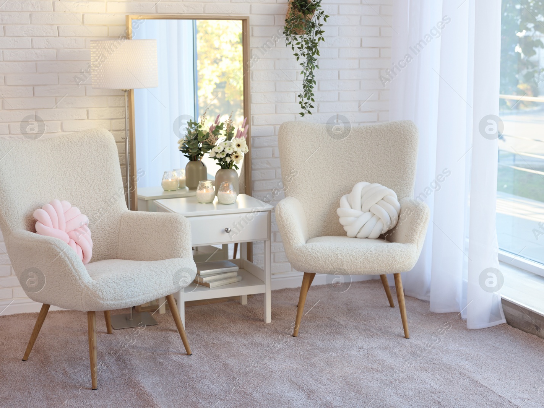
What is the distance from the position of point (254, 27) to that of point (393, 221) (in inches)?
49.5

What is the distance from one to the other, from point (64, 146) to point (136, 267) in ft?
2.21

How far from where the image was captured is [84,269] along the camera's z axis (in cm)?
209

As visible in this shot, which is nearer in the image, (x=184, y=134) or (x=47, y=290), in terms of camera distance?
(x=47, y=290)

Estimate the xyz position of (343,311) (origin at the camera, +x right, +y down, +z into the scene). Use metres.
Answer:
(0.36, 0.54, 2.96)

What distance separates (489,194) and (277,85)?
4.09ft

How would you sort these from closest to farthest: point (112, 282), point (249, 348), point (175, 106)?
1. point (112, 282)
2. point (249, 348)
3. point (175, 106)

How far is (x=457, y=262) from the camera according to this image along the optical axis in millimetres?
2959

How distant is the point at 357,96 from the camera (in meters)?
3.39

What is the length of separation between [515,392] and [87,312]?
5.28 ft

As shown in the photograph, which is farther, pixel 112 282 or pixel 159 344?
pixel 159 344

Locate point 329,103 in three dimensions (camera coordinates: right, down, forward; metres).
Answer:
(0.33, -0.57, 3.34)

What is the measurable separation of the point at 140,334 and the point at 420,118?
5.90 feet

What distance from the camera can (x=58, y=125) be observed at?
113 inches

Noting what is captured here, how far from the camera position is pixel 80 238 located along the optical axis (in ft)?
7.87

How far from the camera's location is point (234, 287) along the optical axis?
279cm

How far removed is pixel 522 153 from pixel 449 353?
1.45 meters

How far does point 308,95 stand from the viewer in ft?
10.6

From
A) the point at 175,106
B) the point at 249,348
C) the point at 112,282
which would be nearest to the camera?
the point at 112,282

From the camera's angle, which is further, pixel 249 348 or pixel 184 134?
pixel 184 134

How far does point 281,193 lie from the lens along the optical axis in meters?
3.30

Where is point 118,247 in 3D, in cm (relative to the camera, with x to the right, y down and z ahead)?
(-68, 19, 259)

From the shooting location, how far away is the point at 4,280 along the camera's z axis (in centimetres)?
290
